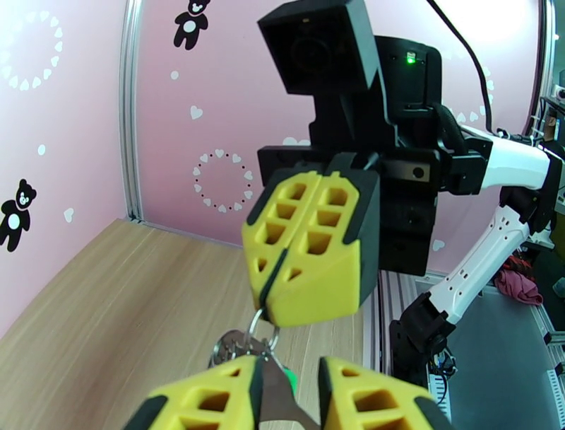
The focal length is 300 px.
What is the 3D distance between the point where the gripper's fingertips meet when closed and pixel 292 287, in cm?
2.8

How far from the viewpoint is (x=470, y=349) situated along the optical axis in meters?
0.496

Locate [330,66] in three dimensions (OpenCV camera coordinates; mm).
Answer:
(17, -64, 109)

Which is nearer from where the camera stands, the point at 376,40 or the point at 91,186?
the point at 376,40

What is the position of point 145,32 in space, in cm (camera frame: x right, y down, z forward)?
(-38.6, -50.5, 58.5)

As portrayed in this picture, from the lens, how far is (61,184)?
52.0 cm

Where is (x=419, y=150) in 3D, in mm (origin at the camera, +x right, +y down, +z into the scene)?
(67, -37, 139)

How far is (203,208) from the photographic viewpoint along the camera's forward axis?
0.791 m

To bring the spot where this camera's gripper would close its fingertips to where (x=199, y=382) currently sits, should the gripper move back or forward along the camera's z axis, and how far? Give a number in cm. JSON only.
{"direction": "back", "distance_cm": 2.1}

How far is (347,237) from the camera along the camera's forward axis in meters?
0.105

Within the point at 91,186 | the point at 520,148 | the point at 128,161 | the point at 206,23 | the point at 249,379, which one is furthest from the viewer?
the point at 128,161

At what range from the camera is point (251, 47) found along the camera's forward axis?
0.580 m

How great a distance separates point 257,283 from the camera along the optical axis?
102 mm

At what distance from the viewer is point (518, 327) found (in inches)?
21.30

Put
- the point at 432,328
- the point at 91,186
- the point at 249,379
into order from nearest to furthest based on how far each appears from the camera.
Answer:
the point at 249,379 → the point at 432,328 → the point at 91,186

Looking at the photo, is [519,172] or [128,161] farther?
[128,161]

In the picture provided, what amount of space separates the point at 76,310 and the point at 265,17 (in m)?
0.611

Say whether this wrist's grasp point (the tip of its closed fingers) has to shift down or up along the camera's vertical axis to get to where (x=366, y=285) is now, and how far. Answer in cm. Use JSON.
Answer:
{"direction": "up", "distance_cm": 2.3}

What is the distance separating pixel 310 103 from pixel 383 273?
438 mm

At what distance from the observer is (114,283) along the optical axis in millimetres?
544

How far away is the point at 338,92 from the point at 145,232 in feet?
2.412

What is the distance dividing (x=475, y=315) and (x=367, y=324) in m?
0.301

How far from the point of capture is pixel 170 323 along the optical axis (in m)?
0.490

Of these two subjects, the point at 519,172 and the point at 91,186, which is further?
the point at 91,186

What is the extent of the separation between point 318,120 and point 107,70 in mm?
723

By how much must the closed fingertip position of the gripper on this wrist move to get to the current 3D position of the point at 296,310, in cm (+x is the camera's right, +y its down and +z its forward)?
(0.0, -1.7, 1.1)

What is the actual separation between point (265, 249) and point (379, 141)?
0.086m
